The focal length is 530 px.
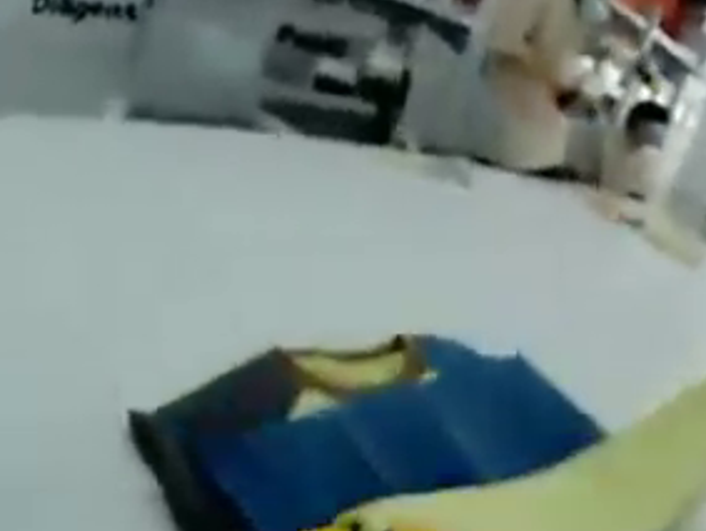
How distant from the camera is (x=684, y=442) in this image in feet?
0.72

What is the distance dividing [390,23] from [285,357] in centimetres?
298.0

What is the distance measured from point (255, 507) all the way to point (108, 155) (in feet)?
2.17

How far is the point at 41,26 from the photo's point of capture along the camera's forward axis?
79.51 inches

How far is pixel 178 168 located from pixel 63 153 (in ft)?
0.62

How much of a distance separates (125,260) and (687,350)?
747 millimetres

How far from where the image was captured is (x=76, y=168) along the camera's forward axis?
675 millimetres

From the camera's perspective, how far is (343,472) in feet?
1.02

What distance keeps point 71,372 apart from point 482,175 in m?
1.18

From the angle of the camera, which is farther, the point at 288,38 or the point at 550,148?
the point at 288,38

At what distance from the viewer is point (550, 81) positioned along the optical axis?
5.018 ft

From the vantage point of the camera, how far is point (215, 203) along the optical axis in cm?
68.0

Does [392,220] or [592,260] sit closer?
[392,220]

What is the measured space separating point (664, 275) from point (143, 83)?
1901 mm

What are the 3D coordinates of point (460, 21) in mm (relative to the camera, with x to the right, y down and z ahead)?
(521, -1220, 2403)

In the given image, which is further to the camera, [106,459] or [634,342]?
[634,342]

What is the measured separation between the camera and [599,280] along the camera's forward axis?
0.83 m

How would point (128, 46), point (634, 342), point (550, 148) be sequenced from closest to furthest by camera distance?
point (634, 342)
point (550, 148)
point (128, 46)

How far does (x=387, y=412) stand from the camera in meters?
0.38

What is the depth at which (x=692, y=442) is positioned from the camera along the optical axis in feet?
0.73

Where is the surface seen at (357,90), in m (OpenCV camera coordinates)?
(0.021, -0.886, 2.592)

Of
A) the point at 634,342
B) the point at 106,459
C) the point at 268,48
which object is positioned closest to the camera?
the point at 106,459

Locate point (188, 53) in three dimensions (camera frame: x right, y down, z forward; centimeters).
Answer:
(-63.7, -82.4, 187.0)
